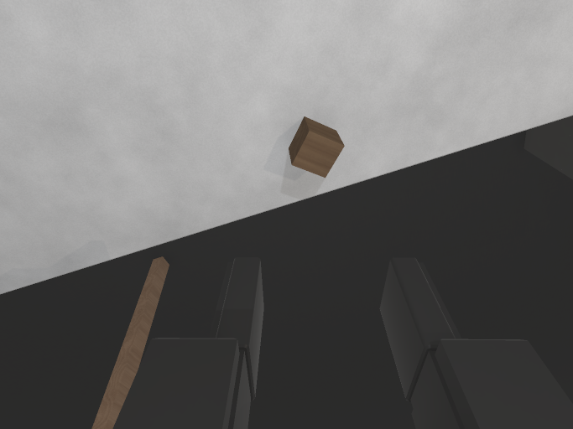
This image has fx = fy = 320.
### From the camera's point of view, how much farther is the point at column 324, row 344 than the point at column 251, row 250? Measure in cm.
Approximately 54.1cm.

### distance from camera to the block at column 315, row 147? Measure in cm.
Approximately 18.8cm.

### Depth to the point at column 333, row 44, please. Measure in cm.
Approximately 17.7cm.

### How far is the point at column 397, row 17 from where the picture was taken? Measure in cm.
Approximately 17.2cm.

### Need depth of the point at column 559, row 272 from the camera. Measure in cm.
Approximately 181.7cm.

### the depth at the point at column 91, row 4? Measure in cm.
Approximately 15.9cm.

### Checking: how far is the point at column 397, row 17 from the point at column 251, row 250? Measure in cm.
Approximately 140.0cm.

